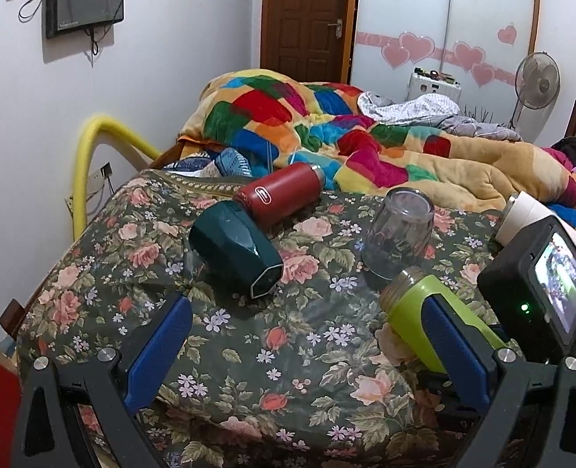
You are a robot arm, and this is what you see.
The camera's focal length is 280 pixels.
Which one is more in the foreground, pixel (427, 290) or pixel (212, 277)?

Pixel (427, 290).

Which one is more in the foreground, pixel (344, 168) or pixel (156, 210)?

Pixel (156, 210).

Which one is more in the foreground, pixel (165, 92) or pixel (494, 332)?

Pixel (494, 332).

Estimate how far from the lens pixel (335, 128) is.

0.81 m.

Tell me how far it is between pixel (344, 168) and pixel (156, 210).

0.41 m.

